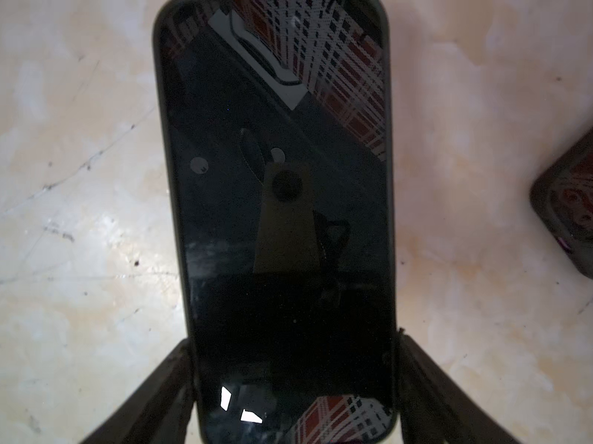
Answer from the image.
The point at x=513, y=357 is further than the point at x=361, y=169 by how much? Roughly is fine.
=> The point at x=513, y=357 sits 8 centimetres further back.
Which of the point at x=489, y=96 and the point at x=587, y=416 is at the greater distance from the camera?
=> The point at x=587, y=416 is the more distant one.
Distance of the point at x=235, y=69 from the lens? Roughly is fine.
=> The camera is 8 centimetres from the point at x=235, y=69.
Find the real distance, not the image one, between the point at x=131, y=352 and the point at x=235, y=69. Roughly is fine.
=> Roughly 16 centimetres.
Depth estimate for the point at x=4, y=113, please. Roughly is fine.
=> Looks like 12 centimetres.
